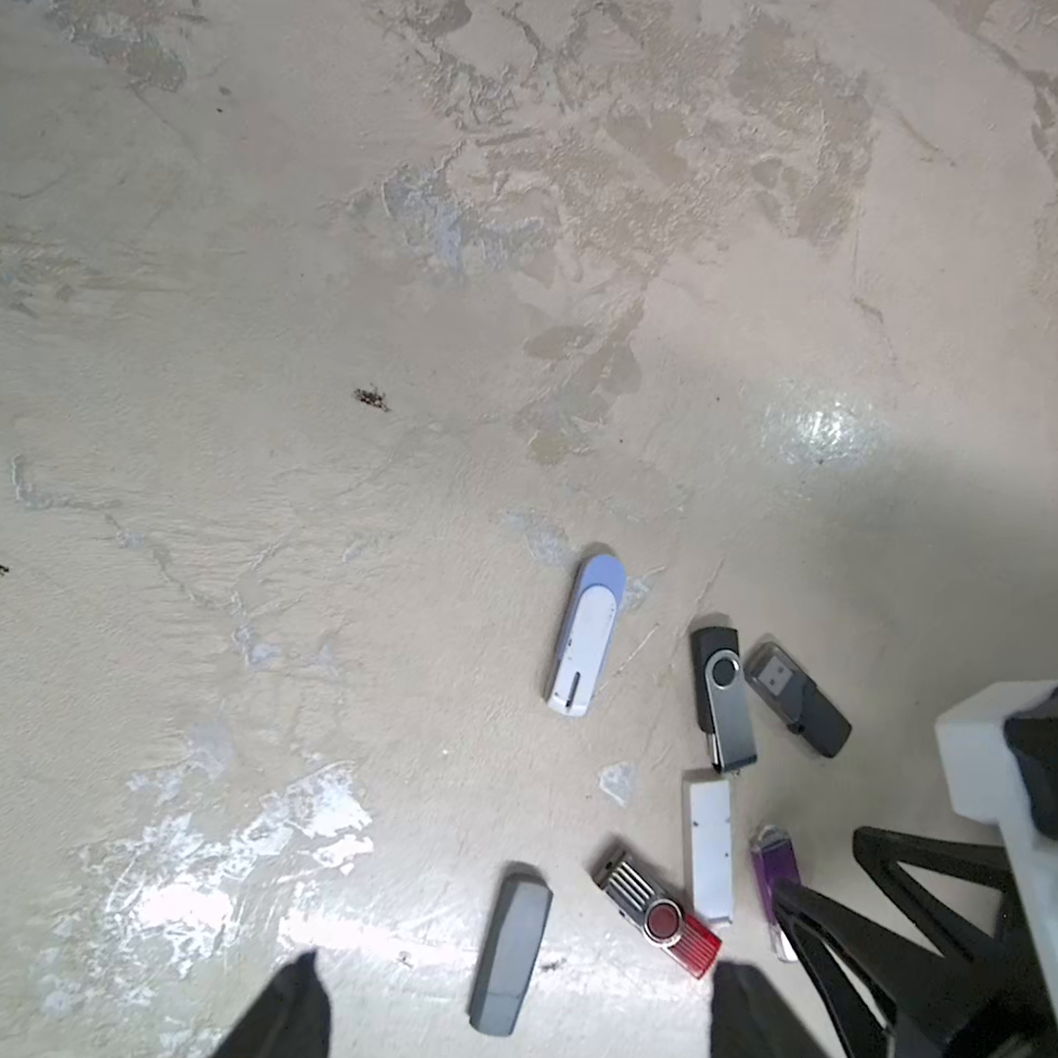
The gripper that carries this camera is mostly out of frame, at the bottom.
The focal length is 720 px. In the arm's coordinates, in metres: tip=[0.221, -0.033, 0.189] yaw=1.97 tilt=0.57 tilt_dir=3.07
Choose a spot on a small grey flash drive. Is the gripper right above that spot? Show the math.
Small grey flash drive: pixel (526, 898)
Going straight down, the gripper lands at: (403, 760)
Gap right in the picture ≈ 0.045 m
Gap up in the picture ≈ -0.050 m
Picture right, in the arm's axes = (cos(yaw), sin(yaw)) = (cos(1.97), sin(1.97)) = (-0.389, 0.921)
Picture up, in the arm's axes = (-sin(yaw), cos(yaw)) = (-0.921, -0.389)
Move = gap right × picture right + gap up × picture up = 0.045 × (-0.389, 0.921) + (-0.050) × (-0.921, -0.389) = (0.029, 0.061) m
Goal = tip + move = (0.221, -0.033) + (0.029, 0.061) = (0.250, 0.028) m
Distance to move = √(0.029² + 0.061²) = 0.068 m
Lined up (within 0.02 m)? 0.068 ≥ 0.02, so no
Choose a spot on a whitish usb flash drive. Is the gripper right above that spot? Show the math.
Whitish usb flash drive: pixel (597, 594)
Going straight down, the gripper lands at: (403, 760)
Gap right in the picture ≈ 0.073 m
Gap up in the picture ≈ 0.057 m
Picture right, in the arm's axes = (cos(yaw), sin(yaw)) = (cos(1.97), sin(1.97)) = (-0.389, 0.921)
Picture up, in the arm's axes = (-sin(yaw), cos(yaw)) = (-0.921, -0.389)
Move = gap right × picture right + gap up × picture up = 0.073 × (-0.389, 0.921) + 0.057 × (-0.921, -0.389) = (-0.081, 0.045) m
Goal = tip + move = (0.221, -0.033) + (-0.081, 0.045) = (0.140, 0.012) m
Distance to move = √((-0.081)² + 0.045²) = 0.093 m
Lined up (within 0.02 m)? 0.093 ≥ 0.02, so no
